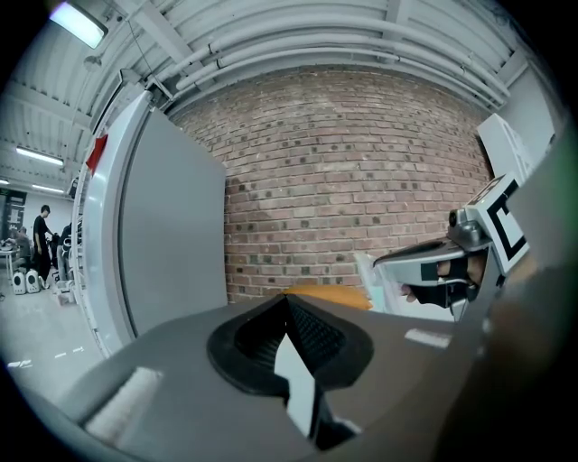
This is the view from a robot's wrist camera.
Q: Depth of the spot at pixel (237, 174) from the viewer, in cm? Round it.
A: 79cm
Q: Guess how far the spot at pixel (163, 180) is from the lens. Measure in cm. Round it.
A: 34cm
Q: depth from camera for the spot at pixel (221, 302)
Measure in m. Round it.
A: 0.62m
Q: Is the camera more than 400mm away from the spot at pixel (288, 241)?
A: yep
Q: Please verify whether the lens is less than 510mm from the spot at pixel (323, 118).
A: nope
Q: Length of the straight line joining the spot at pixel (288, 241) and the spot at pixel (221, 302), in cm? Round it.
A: 48cm
